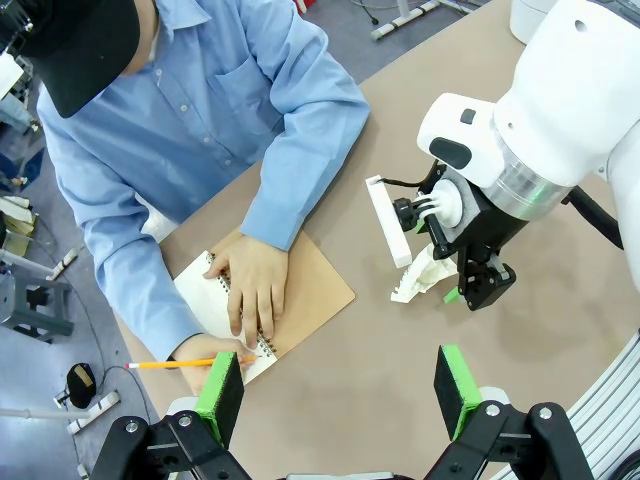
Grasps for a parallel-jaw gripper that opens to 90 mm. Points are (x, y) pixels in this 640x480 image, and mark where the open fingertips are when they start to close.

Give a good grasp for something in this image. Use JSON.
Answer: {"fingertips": [[371, 235], [442, 210]]}

